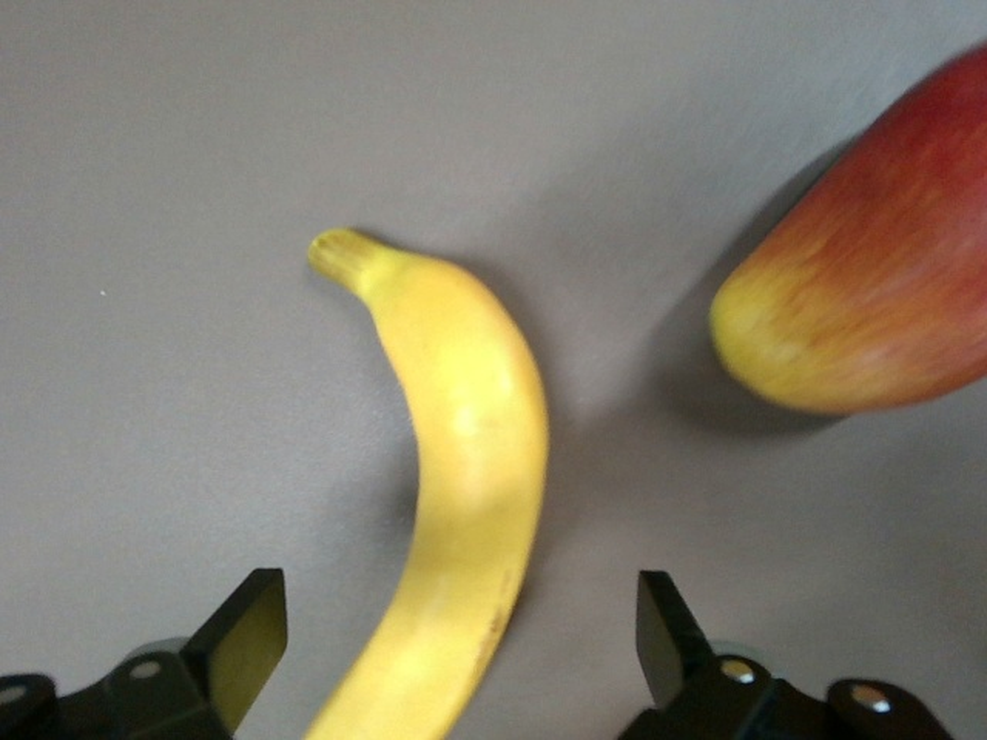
Input: Should I tell a person facing the camera to turn to their right from the elongated red-yellow fruit at 855,312 to find the banana at 460,358? Answer in JSON.
Output: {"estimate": "yes"}
Input: From the camera's view, which side of the elongated red-yellow fruit at 855,312 should you push, left or right, to slide it toward the banana at 460,358? Answer in JSON.
Output: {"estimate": "right"}
